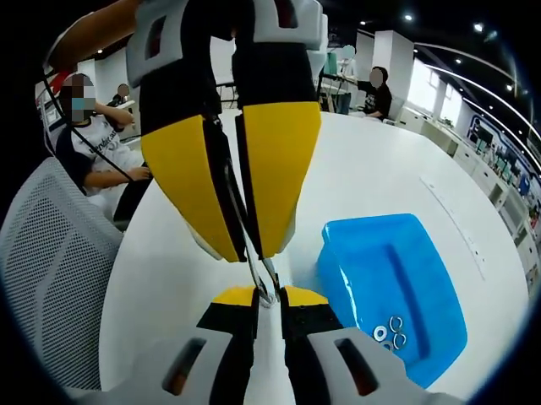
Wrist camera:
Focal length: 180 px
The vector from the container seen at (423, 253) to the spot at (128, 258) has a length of 33.0 centimetres.
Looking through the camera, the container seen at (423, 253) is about 13.4 centimetres away.
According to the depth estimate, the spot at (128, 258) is 15.5 centimetres from the camera.
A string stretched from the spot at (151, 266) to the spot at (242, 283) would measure 10.3 centimetres.
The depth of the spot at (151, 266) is 15.4 centimetres.
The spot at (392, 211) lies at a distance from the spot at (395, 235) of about 8.3 centimetres.
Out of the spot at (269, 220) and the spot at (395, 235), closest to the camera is the spot at (269, 220).
